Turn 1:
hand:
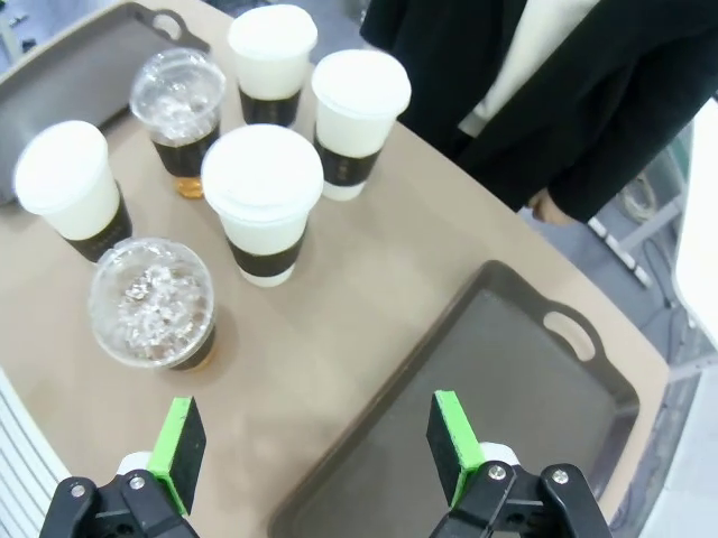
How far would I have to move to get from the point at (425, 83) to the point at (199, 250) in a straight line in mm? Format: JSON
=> {"value_mm": 367}
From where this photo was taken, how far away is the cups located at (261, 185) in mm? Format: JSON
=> {"value_mm": 269}
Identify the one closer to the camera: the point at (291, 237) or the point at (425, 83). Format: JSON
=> {"value": "point at (291, 237)"}
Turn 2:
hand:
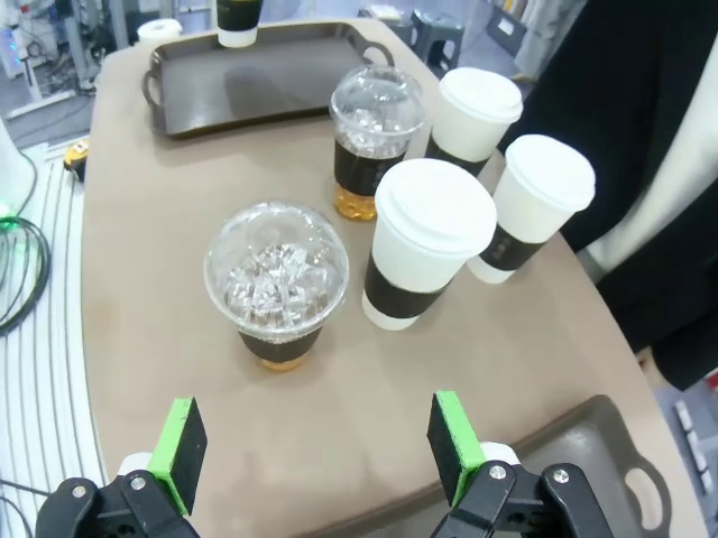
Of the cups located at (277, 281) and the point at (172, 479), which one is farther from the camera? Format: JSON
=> {"value": "cups located at (277, 281)"}
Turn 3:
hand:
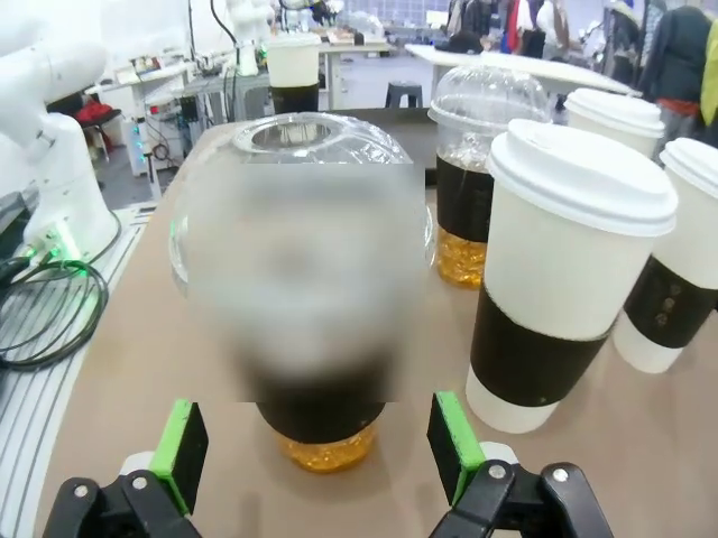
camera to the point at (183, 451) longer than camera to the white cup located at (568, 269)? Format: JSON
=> {"value": false}
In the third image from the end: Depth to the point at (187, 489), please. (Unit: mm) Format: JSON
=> {"value_mm": 97}
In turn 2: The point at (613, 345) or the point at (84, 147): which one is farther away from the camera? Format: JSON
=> {"value": "point at (84, 147)"}
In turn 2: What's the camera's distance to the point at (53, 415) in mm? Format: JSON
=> {"value_mm": 408}
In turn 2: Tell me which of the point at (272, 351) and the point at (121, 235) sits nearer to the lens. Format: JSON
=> {"value": "point at (272, 351)"}
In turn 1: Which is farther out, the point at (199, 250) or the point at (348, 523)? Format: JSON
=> {"value": "point at (199, 250)"}
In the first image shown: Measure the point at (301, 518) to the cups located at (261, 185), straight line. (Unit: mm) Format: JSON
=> {"value_mm": 296}
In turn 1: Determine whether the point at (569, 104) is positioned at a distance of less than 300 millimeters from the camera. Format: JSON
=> {"value": false}
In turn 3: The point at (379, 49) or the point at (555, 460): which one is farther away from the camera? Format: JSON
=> {"value": "point at (379, 49)"}
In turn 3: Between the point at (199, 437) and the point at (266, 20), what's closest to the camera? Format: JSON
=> {"value": "point at (199, 437)"}
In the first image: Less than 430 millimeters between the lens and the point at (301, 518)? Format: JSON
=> {"value": true}
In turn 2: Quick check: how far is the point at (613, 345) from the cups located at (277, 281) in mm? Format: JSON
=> {"value_mm": 430}
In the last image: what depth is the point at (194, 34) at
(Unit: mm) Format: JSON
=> {"value_mm": 1987}
